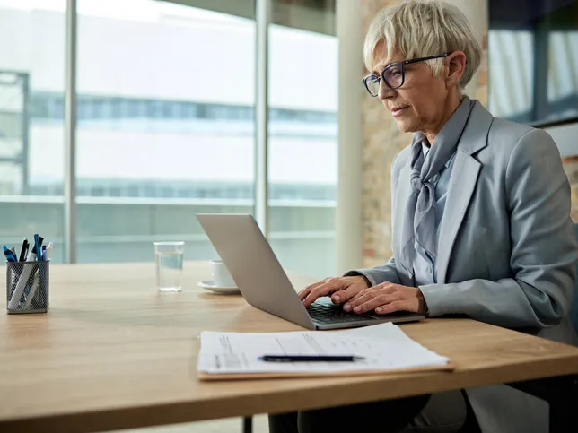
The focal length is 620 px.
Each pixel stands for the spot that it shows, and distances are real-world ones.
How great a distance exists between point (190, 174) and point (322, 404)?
3.69 meters

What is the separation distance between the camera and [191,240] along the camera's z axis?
167 inches

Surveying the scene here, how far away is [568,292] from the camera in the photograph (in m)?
1.19

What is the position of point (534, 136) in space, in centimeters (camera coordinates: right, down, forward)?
(50, -16, 128)

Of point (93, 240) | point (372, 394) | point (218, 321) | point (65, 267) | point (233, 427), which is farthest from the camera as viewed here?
point (93, 240)

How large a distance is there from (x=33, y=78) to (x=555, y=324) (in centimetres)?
346

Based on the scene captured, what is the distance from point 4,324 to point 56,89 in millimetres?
3056

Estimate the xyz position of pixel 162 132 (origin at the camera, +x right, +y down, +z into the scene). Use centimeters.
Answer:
(-85, -57, 418)

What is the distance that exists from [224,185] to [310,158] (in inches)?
26.3

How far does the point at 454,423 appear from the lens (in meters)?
1.08

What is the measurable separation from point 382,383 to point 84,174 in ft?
11.5

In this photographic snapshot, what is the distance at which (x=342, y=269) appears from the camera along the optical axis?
4.20 metres

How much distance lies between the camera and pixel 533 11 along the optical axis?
7.40ft

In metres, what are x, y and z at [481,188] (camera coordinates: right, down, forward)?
(0.40, -0.06, 1.30)

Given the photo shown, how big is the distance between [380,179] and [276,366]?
3200 mm

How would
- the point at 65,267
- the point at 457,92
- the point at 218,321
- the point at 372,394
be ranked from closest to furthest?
the point at 372,394, the point at 218,321, the point at 457,92, the point at 65,267

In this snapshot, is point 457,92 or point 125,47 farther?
point 125,47

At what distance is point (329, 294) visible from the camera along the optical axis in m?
1.26

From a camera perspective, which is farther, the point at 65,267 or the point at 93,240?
the point at 93,240

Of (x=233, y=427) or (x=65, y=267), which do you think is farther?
(x=233, y=427)

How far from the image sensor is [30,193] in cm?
378

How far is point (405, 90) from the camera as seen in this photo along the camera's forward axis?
4.76ft

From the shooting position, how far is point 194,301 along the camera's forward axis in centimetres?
134
